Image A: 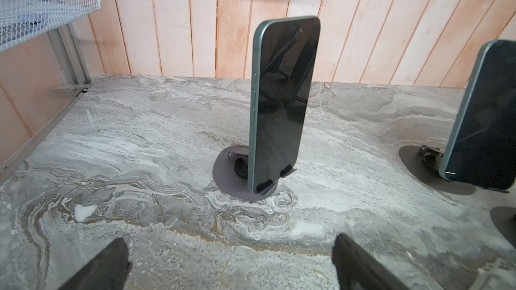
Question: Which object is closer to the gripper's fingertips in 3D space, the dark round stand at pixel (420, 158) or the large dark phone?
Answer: The large dark phone.

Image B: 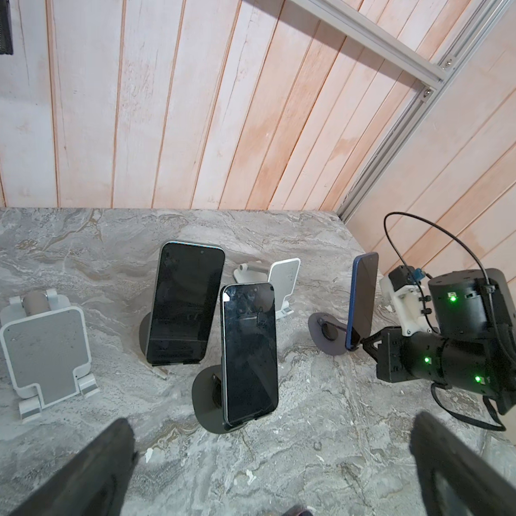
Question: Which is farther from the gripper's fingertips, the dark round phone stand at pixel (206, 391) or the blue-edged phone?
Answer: The blue-edged phone.

